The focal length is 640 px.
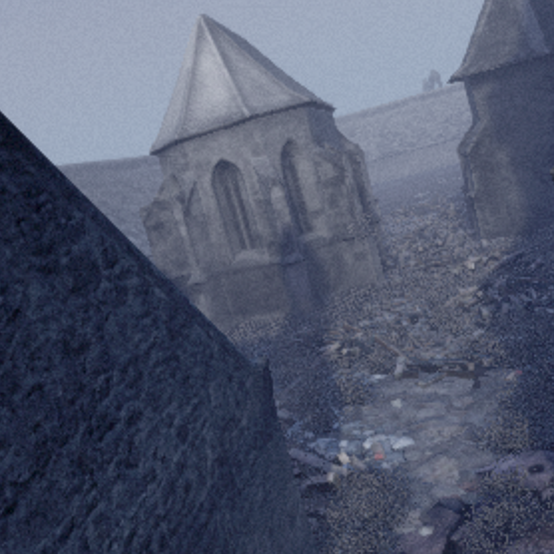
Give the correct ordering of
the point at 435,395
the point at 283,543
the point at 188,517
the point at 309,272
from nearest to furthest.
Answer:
the point at 188,517, the point at 283,543, the point at 435,395, the point at 309,272

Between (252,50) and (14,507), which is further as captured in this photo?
(252,50)

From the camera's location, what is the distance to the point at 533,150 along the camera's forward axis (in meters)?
26.9

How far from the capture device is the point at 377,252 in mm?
24813

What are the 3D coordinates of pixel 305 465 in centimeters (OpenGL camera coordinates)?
(42, -333, -1194)

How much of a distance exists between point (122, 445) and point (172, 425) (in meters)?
0.89

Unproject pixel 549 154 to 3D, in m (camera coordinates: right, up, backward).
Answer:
(10.41, 4.95, -26.51)

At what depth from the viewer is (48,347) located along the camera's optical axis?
4.40m

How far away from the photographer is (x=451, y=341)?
17362 millimetres

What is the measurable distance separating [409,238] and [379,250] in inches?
220

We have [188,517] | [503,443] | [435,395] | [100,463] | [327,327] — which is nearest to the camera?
[100,463]

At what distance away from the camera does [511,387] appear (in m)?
14.3

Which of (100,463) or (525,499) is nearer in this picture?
(100,463)

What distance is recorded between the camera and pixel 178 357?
630 cm

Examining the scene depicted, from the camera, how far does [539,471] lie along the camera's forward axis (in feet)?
33.9

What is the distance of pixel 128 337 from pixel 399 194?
182 feet

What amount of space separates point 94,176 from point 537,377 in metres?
32.4

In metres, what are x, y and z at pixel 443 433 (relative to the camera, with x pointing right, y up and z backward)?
(3.01, -2.88, -12.88)

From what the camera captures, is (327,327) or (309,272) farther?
(309,272)

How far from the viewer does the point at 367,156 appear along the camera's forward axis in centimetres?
7792

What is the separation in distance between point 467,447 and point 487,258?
1319 centimetres

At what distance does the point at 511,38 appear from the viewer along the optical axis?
86.2ft

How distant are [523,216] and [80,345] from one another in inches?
1038
